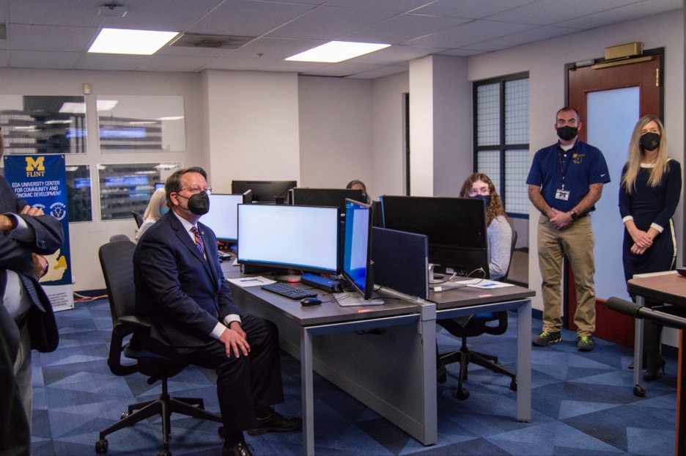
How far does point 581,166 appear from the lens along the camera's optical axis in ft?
15.0

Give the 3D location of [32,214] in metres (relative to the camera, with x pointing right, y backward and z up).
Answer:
(-1.08, -2.21, 0.05)

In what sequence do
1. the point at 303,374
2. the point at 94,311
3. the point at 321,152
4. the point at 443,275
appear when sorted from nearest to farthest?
the point at 303,374 < the point at 443,275 < the point at 94,311 < the point at 321,152

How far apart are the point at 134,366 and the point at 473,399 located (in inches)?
73.5

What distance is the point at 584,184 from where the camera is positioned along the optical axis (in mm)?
4566

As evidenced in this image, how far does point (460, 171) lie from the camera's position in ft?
20.9

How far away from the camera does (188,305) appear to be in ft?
9.22

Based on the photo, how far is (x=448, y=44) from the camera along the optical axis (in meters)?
5.53

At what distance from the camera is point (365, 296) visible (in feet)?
9.71

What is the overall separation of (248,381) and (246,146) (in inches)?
175

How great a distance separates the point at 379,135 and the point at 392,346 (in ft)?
16.7

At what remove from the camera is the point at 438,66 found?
6117 millimetres

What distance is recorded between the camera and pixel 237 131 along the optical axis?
6930 millimetres

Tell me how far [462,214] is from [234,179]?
4.24m

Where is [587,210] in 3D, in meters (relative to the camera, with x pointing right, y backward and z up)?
(1.74, -4.54, 0.12)

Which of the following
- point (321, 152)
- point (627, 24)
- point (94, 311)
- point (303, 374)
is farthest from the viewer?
point (321, 152)

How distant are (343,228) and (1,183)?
1.69 metres

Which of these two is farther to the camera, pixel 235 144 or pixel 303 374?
pixel 235 144

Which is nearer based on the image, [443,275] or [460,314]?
[460,314]

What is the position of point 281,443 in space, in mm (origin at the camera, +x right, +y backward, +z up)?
(-298, -3109, -1047)

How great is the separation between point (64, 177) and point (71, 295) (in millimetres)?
1155

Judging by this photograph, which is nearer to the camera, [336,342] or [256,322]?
[256,322]

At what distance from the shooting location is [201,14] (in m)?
4.25
